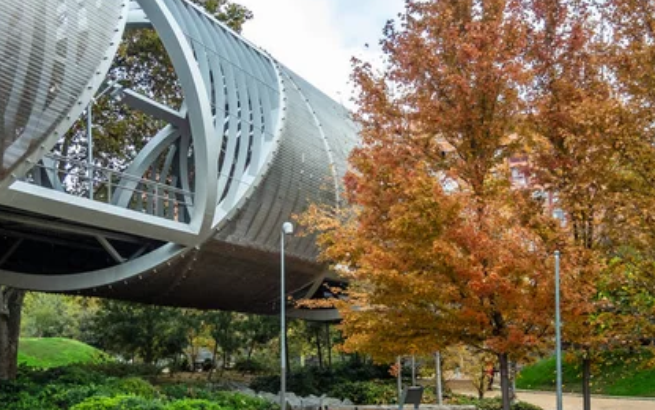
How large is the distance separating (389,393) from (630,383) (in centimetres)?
1228

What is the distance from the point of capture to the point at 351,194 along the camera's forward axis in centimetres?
1806

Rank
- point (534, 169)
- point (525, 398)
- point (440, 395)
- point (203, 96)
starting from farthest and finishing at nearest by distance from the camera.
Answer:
point (525, 398) → point (440, 395) → point (203, 96) → point (534, 169)

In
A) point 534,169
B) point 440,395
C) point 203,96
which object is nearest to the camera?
point 534,169

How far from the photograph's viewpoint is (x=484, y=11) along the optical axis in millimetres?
17064

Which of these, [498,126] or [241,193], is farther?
[241,193]

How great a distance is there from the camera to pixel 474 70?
1605cm

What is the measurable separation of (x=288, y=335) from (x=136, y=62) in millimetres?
18909

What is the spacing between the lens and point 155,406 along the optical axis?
18.7m

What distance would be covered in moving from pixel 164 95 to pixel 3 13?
16.3 m

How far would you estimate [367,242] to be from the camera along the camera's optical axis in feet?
53.1

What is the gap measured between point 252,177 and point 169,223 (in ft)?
11.5

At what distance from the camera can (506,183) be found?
1612 centimetres

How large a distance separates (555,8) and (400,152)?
5153 mm

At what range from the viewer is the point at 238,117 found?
23562 mm

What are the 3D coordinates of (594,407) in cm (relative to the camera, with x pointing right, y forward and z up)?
(896, 3000, -680)

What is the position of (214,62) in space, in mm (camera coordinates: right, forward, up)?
(-2929, 22662, 3707)

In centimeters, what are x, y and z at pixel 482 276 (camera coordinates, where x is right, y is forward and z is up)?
(254, 1454, -118)

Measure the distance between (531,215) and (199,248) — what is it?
33.3ft

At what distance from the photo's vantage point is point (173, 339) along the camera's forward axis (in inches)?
1504

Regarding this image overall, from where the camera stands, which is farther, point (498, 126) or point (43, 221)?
point (43, 221)

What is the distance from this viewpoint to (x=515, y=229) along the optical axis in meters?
15.2
